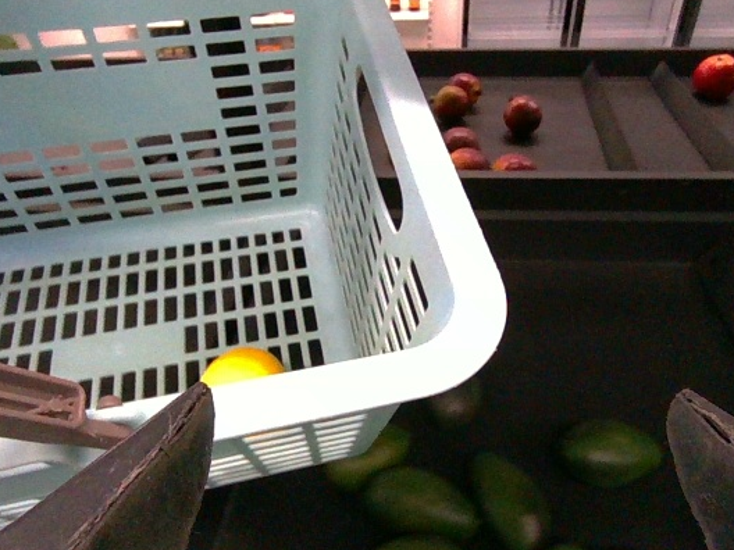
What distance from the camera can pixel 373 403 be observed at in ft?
0.530

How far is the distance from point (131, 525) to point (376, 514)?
38.8 cm

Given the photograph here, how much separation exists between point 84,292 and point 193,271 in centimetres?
7.8

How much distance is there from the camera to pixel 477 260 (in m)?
0.193

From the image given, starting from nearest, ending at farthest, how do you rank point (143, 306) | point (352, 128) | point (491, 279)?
1. point (491, 279)
2. point (352, 128)
3. point (143, 306)

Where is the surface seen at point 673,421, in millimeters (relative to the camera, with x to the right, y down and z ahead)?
(56, 27, 97)

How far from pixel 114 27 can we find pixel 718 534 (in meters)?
0.371

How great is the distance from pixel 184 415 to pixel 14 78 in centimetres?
34.2

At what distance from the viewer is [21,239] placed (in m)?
0.425

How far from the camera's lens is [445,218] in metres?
0.206

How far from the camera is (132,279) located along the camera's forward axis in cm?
42.9

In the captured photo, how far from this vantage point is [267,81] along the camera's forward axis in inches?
14.59

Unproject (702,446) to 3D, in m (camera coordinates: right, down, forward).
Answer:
(0.055, 0.028, 0.086)

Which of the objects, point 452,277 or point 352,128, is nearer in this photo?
point 452,277

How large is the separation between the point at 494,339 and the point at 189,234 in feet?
1.079

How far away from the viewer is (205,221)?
0.446 metres

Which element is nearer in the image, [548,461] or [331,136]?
[331,136]

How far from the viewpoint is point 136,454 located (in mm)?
79

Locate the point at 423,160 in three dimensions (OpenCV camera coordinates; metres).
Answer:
(0.023, -0.047, 0.225)

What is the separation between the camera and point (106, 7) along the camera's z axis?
324mm

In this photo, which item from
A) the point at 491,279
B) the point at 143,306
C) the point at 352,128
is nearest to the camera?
the point at 491,279

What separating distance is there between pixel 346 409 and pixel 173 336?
26.4cm

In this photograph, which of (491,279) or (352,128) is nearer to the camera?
(491,279)
